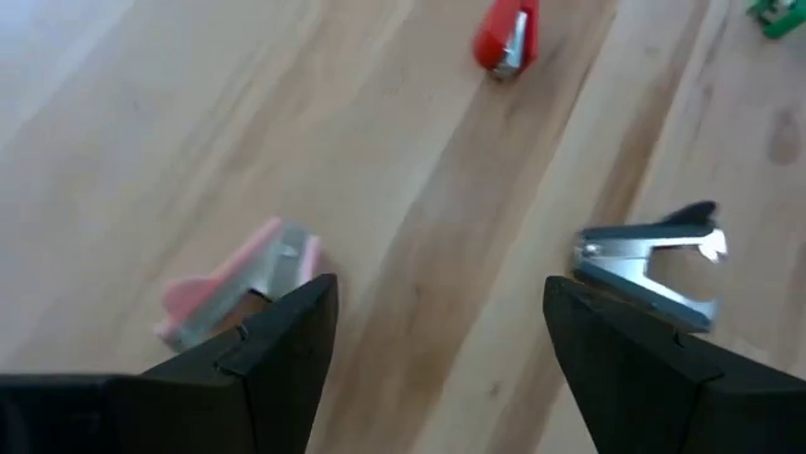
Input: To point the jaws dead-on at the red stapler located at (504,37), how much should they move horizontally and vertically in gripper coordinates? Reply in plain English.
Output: The gripper should go 3.2 cm to the right and 7.5 cm up.
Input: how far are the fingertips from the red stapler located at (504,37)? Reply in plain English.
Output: Roughly 12.7 cm.
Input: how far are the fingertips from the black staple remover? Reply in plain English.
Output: Roughly 9.6 cm.
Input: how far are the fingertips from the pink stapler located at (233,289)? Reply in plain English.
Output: Roughly 7.2 cm.
